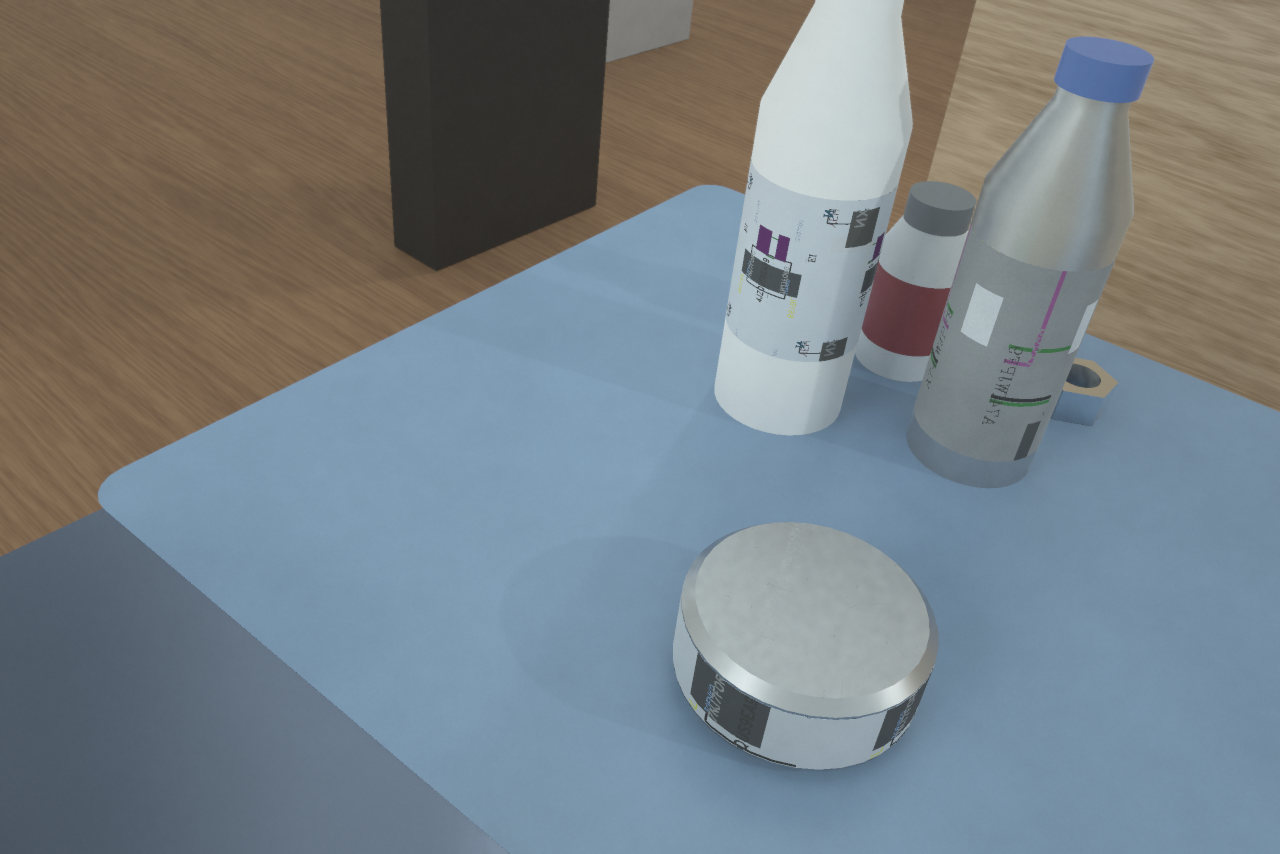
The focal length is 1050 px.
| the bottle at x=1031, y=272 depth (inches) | 15.5 |
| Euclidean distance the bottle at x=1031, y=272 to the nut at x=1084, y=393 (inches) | 4.8 |
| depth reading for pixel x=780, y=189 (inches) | 16.1 |
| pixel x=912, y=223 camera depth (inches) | 18.9 |
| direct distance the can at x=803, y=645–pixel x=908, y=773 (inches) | 2.2 |
